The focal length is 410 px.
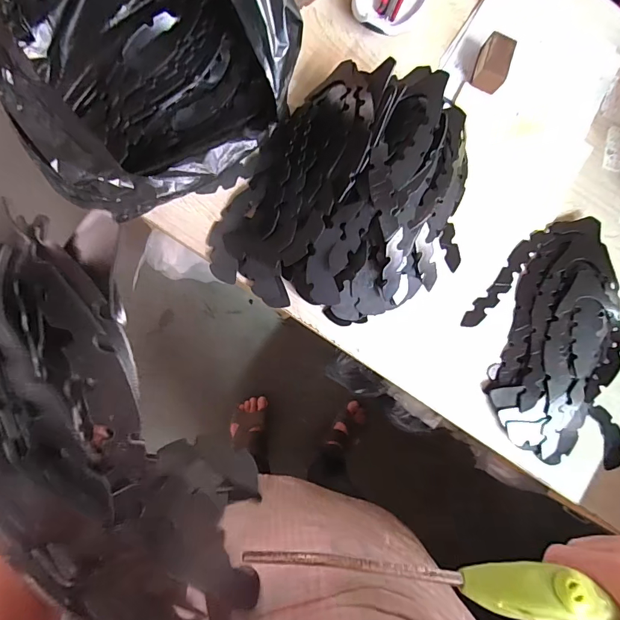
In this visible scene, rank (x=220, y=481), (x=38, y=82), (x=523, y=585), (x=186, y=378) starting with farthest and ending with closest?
(x=186, y=378)
(x=38, y=82)
(x=220, y=481)
(x=523, y=585)

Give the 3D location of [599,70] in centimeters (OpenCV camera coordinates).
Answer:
(43.9, -36.4, 61.5)

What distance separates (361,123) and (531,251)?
0.996 ft

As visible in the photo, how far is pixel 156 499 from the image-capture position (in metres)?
0.252

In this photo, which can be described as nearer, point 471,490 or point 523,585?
point 523,585

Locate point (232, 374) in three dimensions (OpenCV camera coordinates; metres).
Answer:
(-0.222, 0.184, 1.164)

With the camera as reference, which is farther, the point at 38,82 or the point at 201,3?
the point at 201,3

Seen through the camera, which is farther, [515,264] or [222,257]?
[515,264]

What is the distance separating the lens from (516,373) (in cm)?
53.7

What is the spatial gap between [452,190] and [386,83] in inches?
6.08

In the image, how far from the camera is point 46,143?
37.1 centimetres

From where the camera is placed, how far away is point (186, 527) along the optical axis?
0.886ft

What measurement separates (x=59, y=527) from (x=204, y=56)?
1.521 ft

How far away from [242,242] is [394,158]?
0.669 feet

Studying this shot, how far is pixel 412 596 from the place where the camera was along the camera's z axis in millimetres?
357

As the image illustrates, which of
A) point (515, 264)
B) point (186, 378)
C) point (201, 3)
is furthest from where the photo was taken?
point (186, 378)

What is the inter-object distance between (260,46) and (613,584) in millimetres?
490

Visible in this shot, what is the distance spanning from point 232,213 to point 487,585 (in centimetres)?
44.7

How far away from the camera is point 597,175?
605 mm

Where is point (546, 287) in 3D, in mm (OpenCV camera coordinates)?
(318, -30, 546)

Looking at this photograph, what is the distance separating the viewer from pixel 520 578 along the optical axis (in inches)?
8.31

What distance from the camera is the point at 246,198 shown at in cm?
52.0

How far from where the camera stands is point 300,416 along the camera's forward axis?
1173mm
